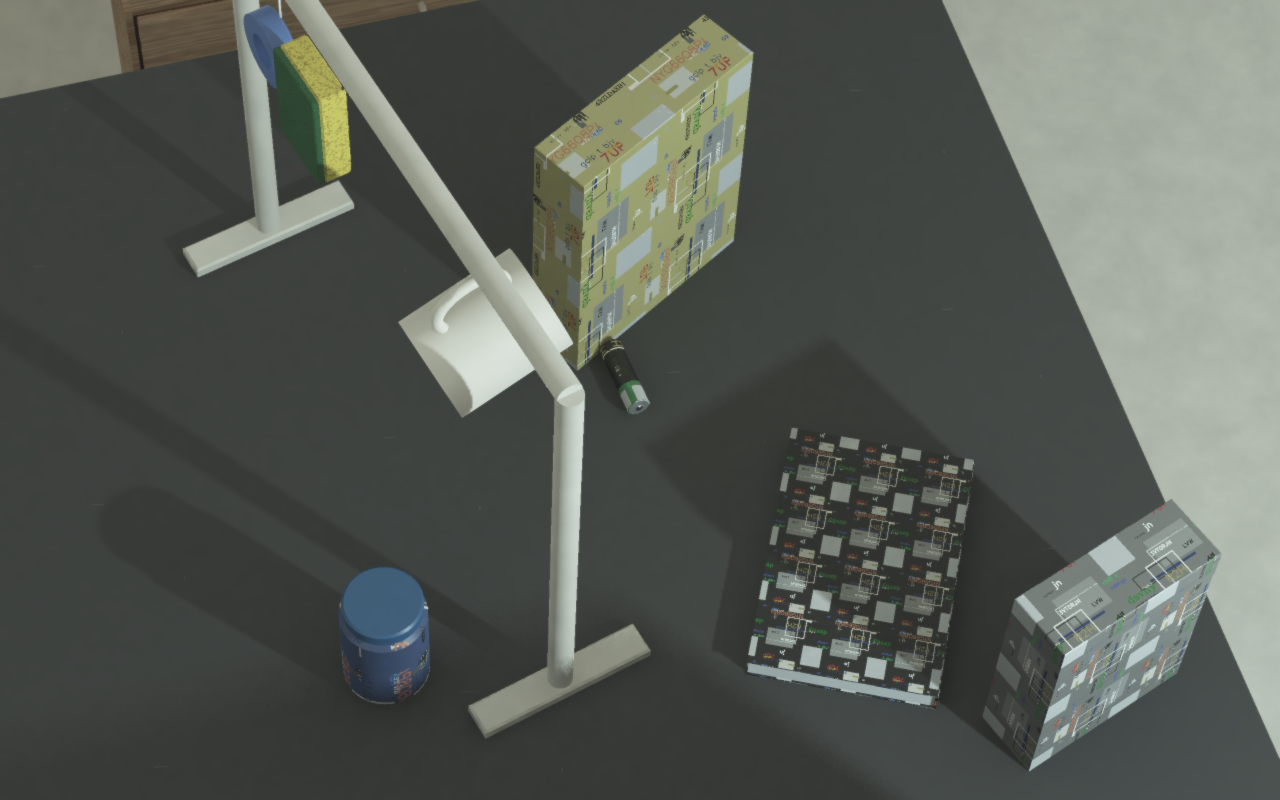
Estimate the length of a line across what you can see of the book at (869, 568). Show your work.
Physical size ~ 16.3 cm
Edges: (768, 550), (955, 584)
Size in pixels = sqrt((955 - 768)**2 + (584 - 550)**2) = 190 px
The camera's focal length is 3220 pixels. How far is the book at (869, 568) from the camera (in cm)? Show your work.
Distance = focal length * physical size / size in pixels = 3220 * 16.3 / 190 = 276.2 cm
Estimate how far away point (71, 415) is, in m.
2.847
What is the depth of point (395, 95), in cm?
305.4
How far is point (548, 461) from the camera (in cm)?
284.0
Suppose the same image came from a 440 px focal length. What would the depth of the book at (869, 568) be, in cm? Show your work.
Distance = focal length * physical size / size in pixels = 440 * 16.3 / 190 = 37.7 cm
